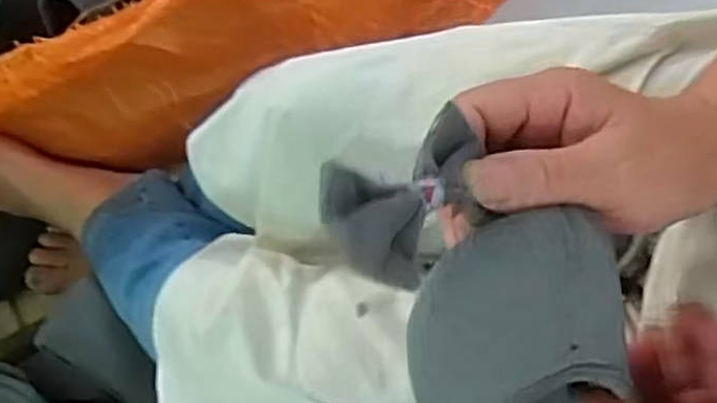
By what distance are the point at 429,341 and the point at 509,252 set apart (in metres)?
0.048

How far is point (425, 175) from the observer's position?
0.284 meters

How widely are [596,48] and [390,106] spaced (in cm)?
12.6

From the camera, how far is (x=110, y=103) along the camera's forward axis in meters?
0.727

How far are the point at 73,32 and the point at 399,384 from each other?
0.397 meters

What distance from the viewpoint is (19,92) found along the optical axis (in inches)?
26.20

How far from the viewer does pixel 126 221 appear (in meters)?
0.695

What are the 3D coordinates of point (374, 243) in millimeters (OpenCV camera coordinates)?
(5, 14, 260)

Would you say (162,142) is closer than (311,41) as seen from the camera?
No

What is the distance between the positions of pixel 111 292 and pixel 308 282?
229mm

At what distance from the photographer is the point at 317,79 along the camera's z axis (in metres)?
0.498

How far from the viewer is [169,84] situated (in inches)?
28.00

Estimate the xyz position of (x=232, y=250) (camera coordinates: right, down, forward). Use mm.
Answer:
(-89, 35, 569)

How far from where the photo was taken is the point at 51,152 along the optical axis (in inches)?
31.61

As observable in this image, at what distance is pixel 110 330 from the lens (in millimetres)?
687

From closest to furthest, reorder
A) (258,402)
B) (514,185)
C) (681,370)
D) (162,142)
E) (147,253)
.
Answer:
(514,185) → (681,370) → (258,402) → (147,253) → (162,142)

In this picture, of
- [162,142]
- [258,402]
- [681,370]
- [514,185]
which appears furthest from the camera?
[162,142]

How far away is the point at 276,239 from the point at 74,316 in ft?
0.793

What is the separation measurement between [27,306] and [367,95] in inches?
22.55

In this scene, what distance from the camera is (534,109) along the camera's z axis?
304 millimetres

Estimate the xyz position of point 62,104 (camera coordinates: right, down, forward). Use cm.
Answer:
(-26.5, -8.7, 72.5)

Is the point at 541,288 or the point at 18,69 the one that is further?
the point at 18,69

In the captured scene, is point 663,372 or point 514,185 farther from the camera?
point 663,372
